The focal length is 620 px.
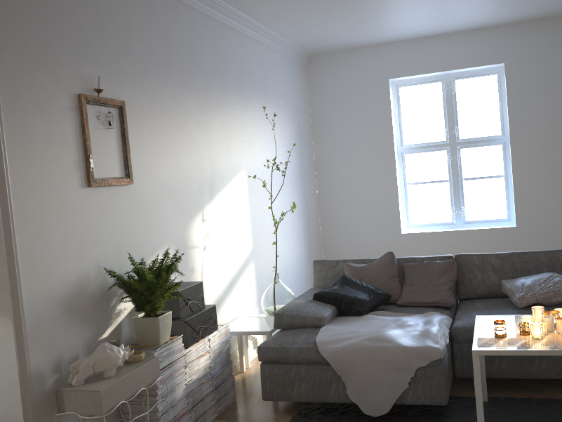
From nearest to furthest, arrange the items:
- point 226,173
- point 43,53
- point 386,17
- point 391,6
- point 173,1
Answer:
point 43,53 < point 173,1 < point 226,173 < point 391,6 < point 386,17

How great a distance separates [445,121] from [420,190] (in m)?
0.82

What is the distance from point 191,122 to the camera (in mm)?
4300

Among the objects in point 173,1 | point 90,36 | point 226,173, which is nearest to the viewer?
point 90,36

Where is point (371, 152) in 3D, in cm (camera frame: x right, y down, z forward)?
(101, -65, 696)

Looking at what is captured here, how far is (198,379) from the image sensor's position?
3.59 meters

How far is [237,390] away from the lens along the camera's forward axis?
4.22 metres

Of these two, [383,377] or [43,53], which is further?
[383,377]

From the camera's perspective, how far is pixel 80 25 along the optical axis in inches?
126

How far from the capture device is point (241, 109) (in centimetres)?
519

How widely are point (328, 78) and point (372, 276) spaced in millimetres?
3180

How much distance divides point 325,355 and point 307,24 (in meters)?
3.30

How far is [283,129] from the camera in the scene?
619 centimetres

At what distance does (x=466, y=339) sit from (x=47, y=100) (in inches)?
106

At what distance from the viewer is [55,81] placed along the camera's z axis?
298cm

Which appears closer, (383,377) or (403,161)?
(383,377)

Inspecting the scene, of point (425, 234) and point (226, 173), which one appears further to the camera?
point (425, 234)

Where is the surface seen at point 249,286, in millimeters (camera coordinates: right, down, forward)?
(-257, 618, 5073)

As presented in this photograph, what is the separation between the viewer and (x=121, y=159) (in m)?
3.46

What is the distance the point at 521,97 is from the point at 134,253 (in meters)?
4.62

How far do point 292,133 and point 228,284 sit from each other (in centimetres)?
229

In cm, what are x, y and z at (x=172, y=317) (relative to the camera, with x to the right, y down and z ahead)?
(-62, 61, 357)

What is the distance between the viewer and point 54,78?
2.98 meters
